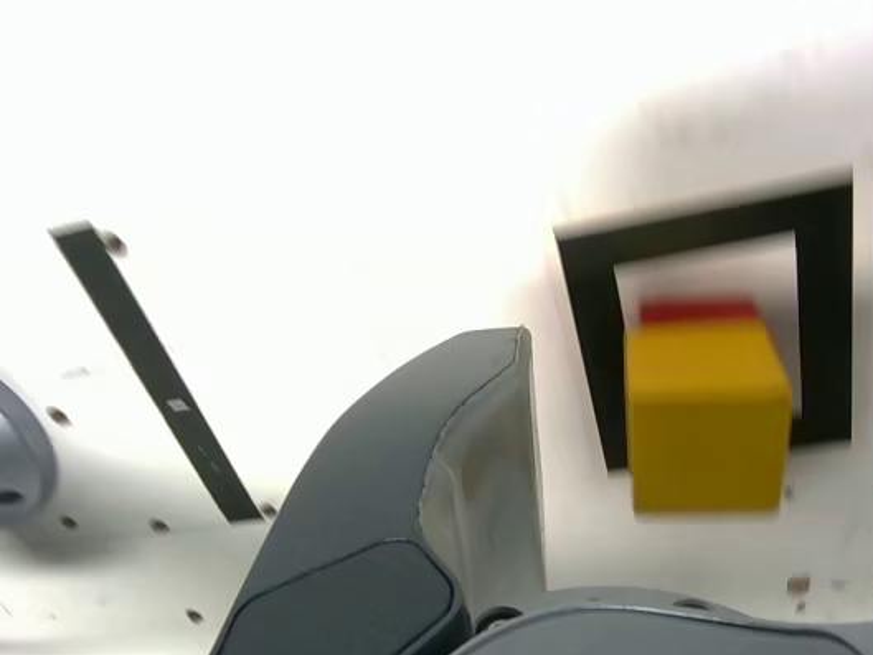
Query: Which direction, left or right as seen in the image, should the yellow cube at (x=710, y=393) be nudged to get it farther from the thin black strip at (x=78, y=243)?
Result: right
Query: If the yellow cube at (x=710, y=393) were pushed to the right in the image, would it end up nearer the photo's centre?
Result: no
Query: Within the frame, could more equal-width items be lined up side by side to the right of the thin black strip than to its left?
Result: yes
